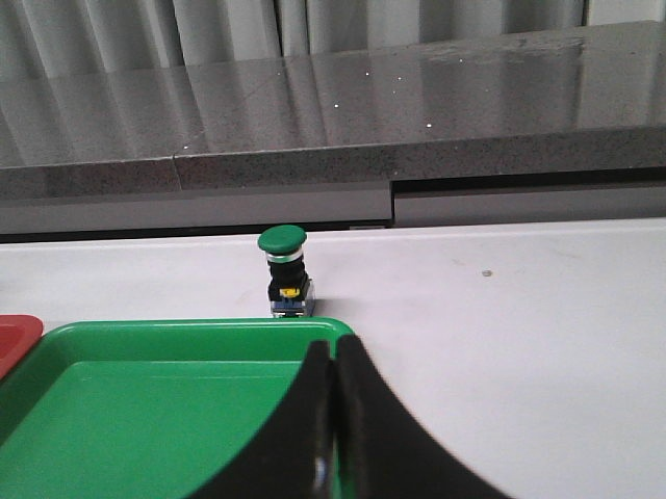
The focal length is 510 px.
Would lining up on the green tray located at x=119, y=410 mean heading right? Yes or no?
no
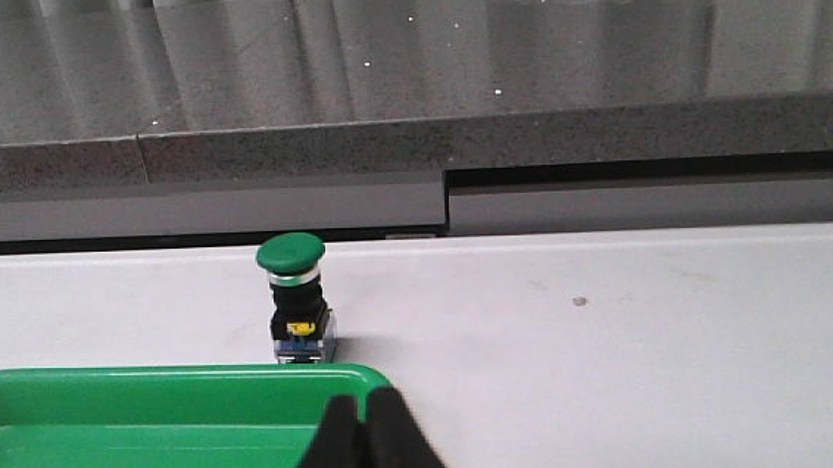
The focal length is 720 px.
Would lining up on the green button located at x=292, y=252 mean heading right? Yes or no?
no
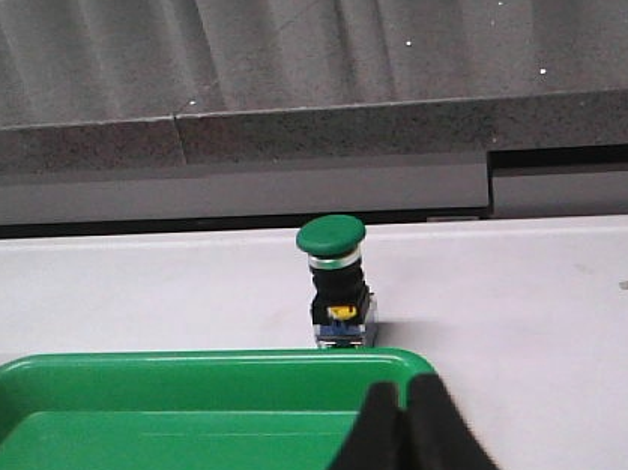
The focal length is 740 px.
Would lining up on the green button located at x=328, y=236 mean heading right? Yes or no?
no
